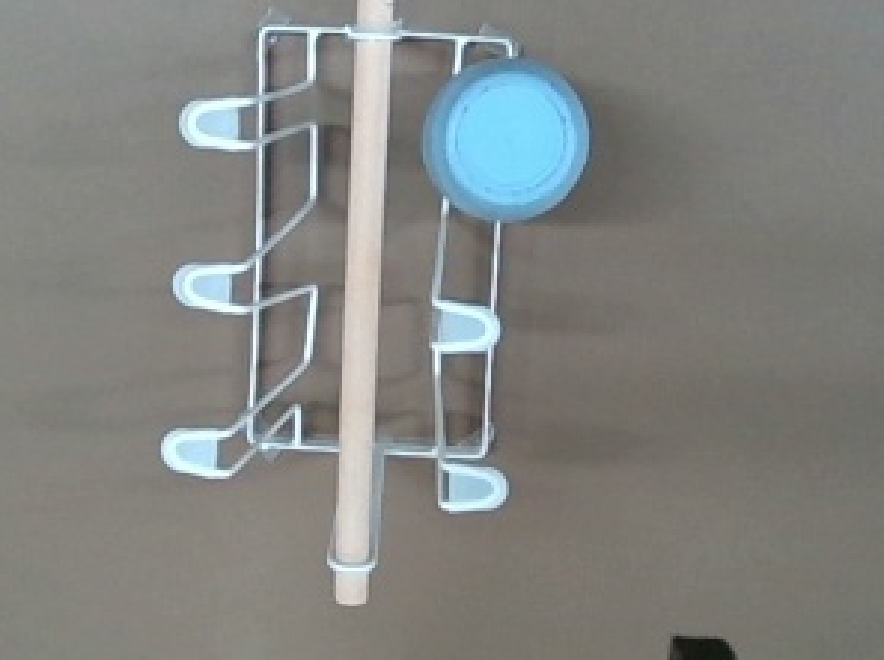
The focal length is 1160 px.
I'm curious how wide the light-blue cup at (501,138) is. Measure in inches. 2.6 in, roughly.
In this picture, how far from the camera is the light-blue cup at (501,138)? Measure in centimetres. Estimated at 45.4 cm.
